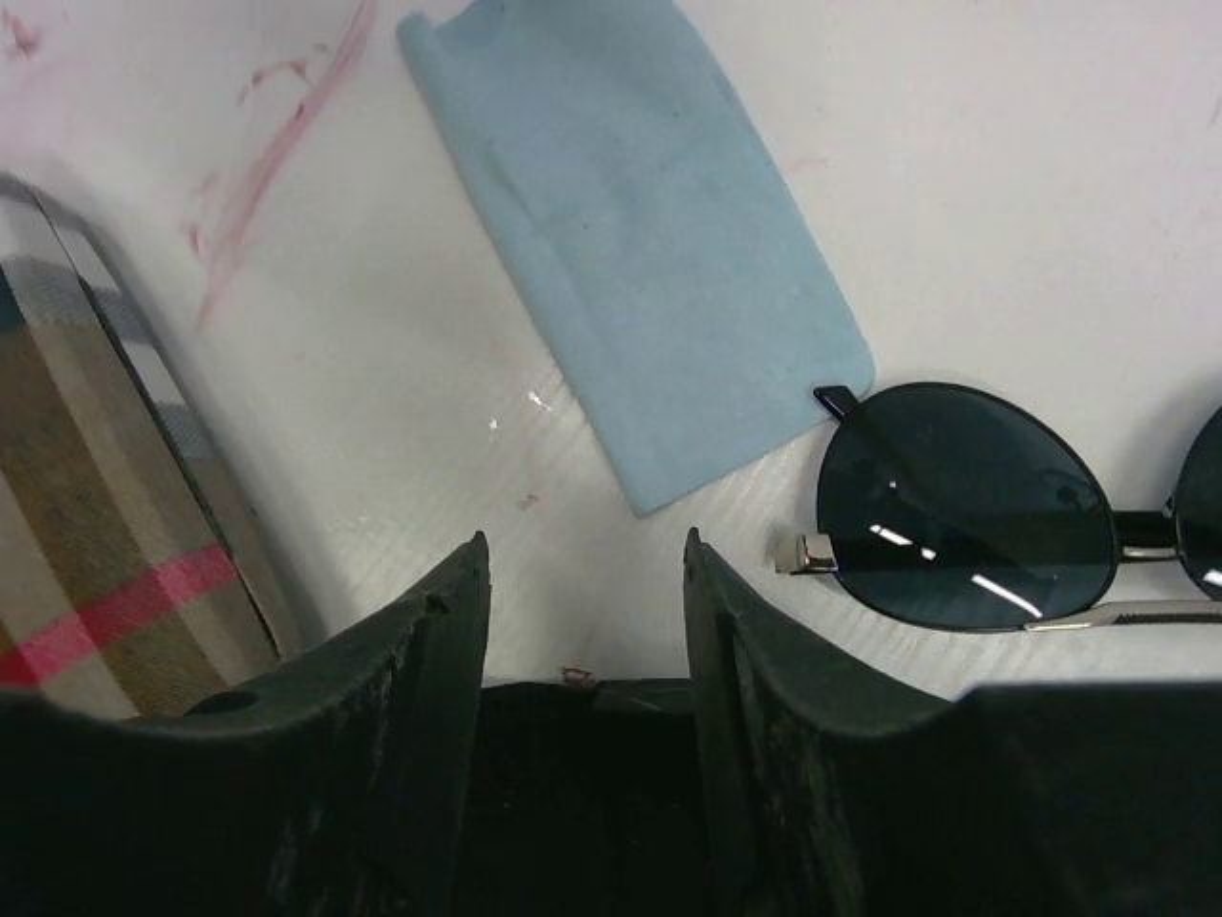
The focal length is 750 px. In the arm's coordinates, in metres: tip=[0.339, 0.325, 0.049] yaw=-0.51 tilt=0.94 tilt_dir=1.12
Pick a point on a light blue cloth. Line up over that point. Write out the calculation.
Light blue cloth: pixel (676, 285)
Spot straight below the gripper: (602, 552)
Gap right in the image: about 0.020 m
Gap up in the image: about 0.065 m
Image right, in the arm's axes = (cos(yaw), sin(yaw)) = (cos(-0.51), sin(-0.51)) = (0.873, -0.488)
Image up, in the arm's axes = (-sin(yaw), cos(yaw)) = (0.488, 0.873)
Move = gap right * image right + gap up * image up = 0.020 * (0.873, -0.488) + 0.065 * (0.488, 0.873) = (0.049, 0.047) m
Target = tip + move = (0.339, 0.325) + (0.049, 0.047) = (0.388, 0.372) m
Length of the move = sqrt(0.049^2 + 0.047^2) = 0.068 m
Already lined up (within 0.02 m)? 0.068 >= 0.02, so no
